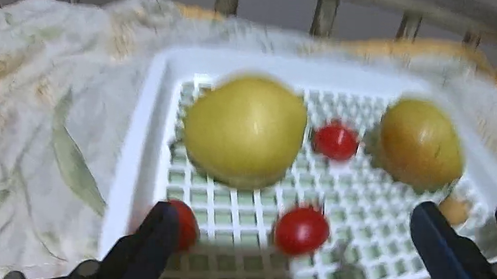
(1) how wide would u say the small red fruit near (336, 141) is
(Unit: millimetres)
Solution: 34 mm
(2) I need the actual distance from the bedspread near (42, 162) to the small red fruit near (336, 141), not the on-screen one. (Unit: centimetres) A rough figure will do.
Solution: 22 cm
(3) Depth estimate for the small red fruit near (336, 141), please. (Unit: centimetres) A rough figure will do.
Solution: 23 cm
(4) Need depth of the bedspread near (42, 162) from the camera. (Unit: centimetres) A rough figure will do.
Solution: 17 cm
